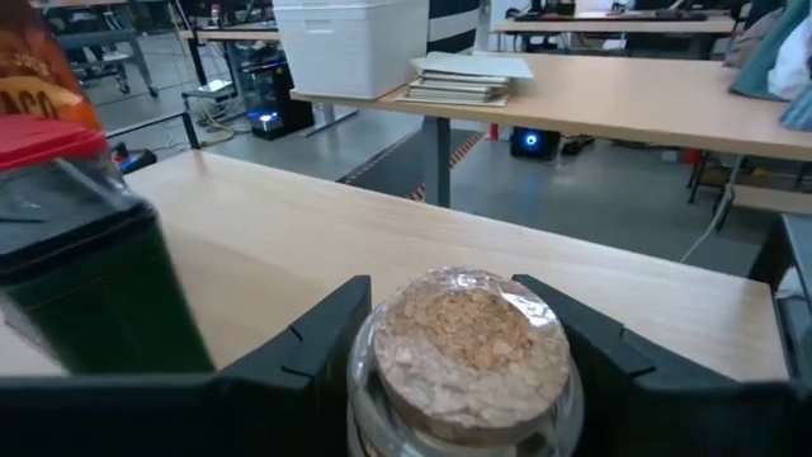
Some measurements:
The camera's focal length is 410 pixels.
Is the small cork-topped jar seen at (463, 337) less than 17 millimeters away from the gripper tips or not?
no
